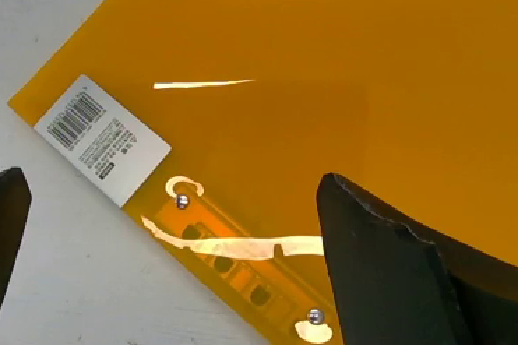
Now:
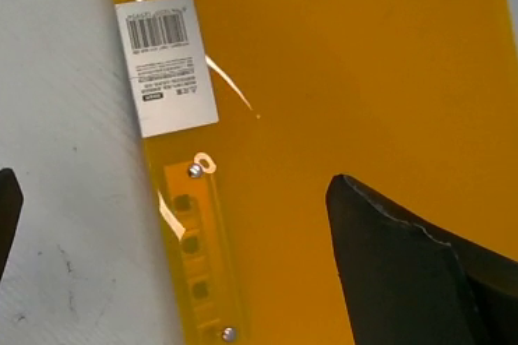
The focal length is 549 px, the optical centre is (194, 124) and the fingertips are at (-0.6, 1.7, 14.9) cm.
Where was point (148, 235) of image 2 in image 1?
[188, 280]
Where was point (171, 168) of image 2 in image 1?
[161, 213]
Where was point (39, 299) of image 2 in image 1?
out of view
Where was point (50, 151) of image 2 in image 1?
[74, 271]
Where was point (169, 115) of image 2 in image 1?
[129, 174]
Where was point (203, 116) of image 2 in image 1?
[156, 154]
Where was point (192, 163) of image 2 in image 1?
[175, 196]
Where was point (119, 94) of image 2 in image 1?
[87, 188]
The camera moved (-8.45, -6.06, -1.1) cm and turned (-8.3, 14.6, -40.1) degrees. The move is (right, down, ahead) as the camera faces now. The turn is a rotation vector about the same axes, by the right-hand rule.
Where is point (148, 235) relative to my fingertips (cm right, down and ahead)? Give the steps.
Match in image 1: (188, 280)
Lens distortion: small
Without the rotation = (188, 280) rotated by (8.3, -14.6, 40.1) degrees = (-19, 119)
Shift in x = -19 - 148 = -167 px
Pixels from centre = -19 - 194 = -213 px
Depth = (focal length · move right - pixels from centre · move ahead) / shift = (549 · (-8.45) - (-213) · (-1.1)) / (-167) = (-4639.05 - 234.3) / (-167) = -4873.35 / (-167) = 29.2 cm
Right of the camera = (x - centre x) · depth / focal length = (148 - 194) · 29.2 / 549 = -2.4 cm
Down from the camera = (y - centre y) · depth / focal length = (235 - 124) · 29.2 / 549 = 5.9 cm
Offset = (right, down, depth) - fingertips = (-2.4, 5.9, 29.2) - (-0.6, 1.7, 14.9) = (-1.8, 4.2, 14.3) cm
Between the fingers? no
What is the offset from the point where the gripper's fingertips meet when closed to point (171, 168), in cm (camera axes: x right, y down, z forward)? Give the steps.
Match in image 1: (161, 213)
Lens distortion: small
Without the rotation = (161, 213) rotated by (8.3, -14.6, 40.1) degrees = (2, 48)
Shift in x = 2 - 171 = -169 px
Pixels from centre = 2 - 194 = -192 px
Depth = (focal length · move right - pixels from centre · move ahead) / shift = (549 · (-8.45) - (-192) · (-1.1)) / (-169) = (-4639.05 - 211.2) / (-169) = -4850.25 / (-169) = 28.7 cm
Right of the camera = (x - centre x) · depth / focal length = (171 - 194) · 28.7 / 549 = -1.2 cm
Down from the camera = (y - centre y) · depth / focal length = (168 - 124) · 28.7 / 549 = 2.3 cm
Offset = (right, down, depth) - fingertips = (-1.2, 2.3, 28.7) - (-0.6, 1.7, 14.9) = (-0.6, 0.6, 13.8) cm
Between the fingers? no
